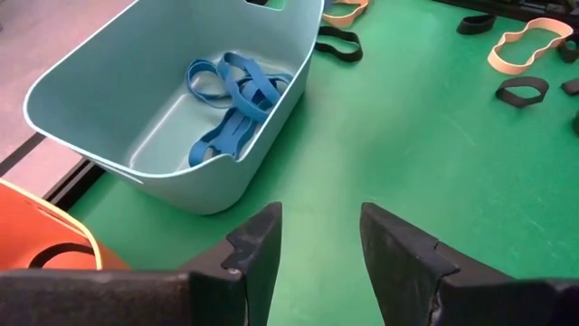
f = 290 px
> Where do I need to move, side to side and up and down, to be pointing at the orange basket at pixel (47, 241)? Use centimetres.
24.2 centimetres left, then 10.5 centimetres down.
> Forward distance along the tool axis, fingertips to the teal basket at pixel (111, 104)? Use centimetres.
About 21.4 centimetres.
> Forward distance along the tool axis, fingertips to the orange basket at pixel (47, 241)? Use centimetres.
About 13.6 centimetres.
> What translation, sideways and vertical only, points the jaws at the teal basket at pixel (111, 104)? Use centimetres.
20.2 centimetres left, then 1.1 centimetres up.
